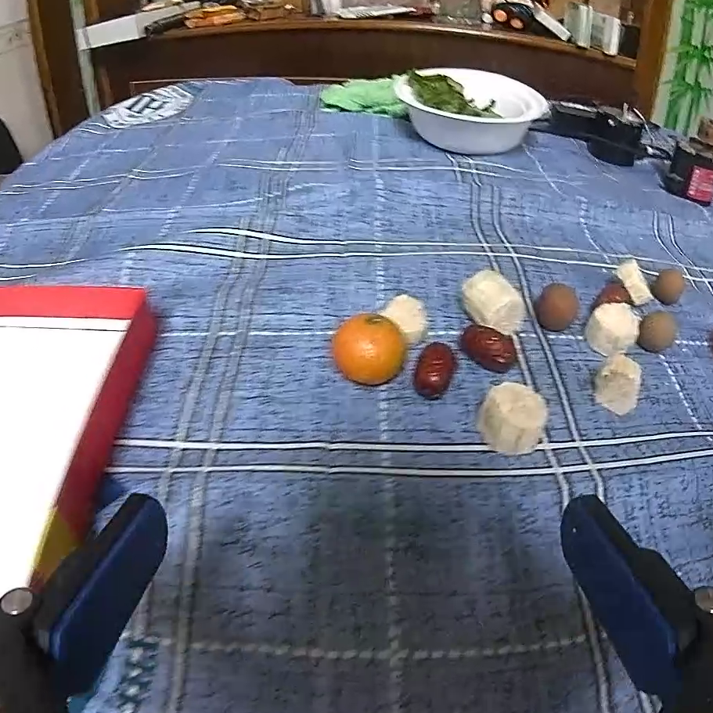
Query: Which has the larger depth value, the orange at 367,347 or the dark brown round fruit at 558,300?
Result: The dark brown round fruit.
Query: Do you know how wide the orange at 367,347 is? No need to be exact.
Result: 32mm.
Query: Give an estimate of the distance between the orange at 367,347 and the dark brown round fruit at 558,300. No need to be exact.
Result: 108mm.
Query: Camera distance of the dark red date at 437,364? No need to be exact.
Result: 205mm.
